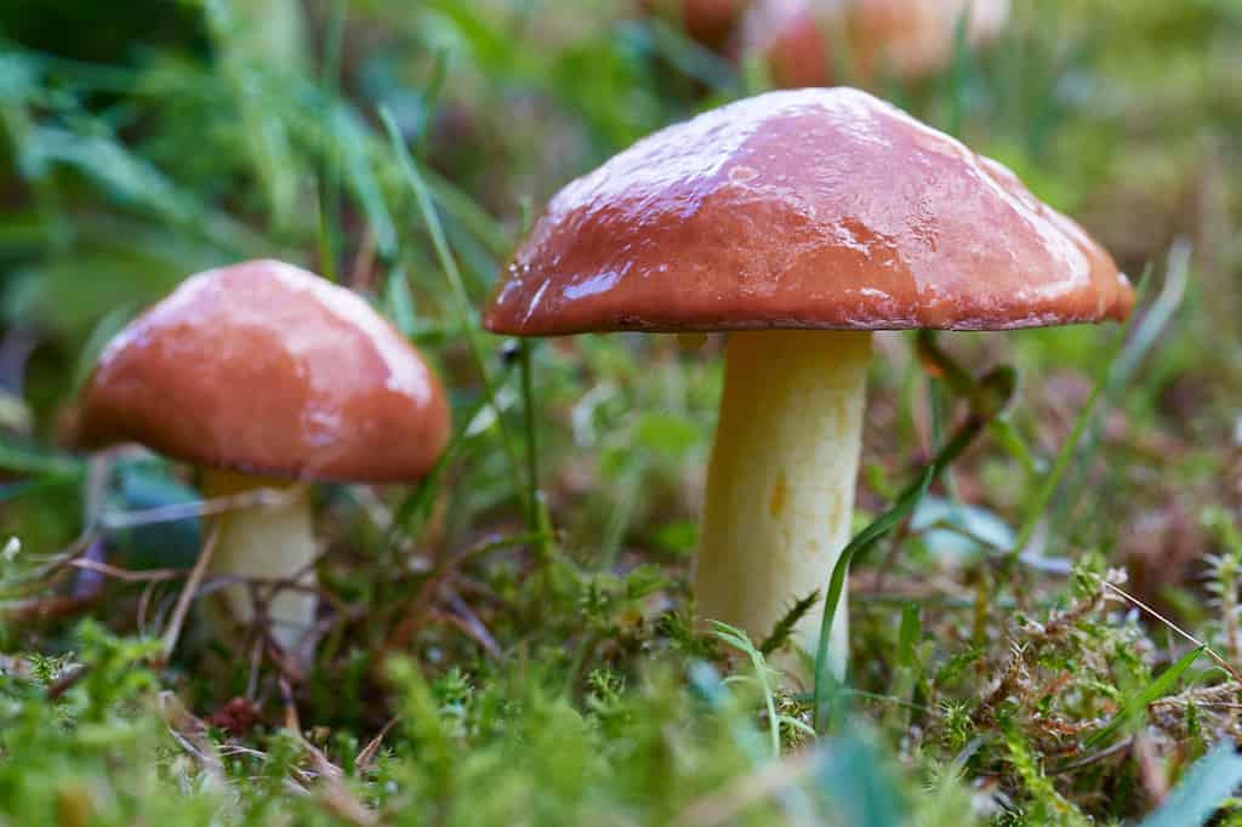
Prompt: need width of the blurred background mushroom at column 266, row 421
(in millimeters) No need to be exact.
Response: Roughly 51 millimeters

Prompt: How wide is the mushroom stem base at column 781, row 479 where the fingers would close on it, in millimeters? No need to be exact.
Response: Roughly 19 millimeters

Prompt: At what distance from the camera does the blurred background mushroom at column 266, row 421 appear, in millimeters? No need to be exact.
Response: Roughly 220 millimeters

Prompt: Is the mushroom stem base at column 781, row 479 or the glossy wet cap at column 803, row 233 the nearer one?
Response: The glossy wet cap

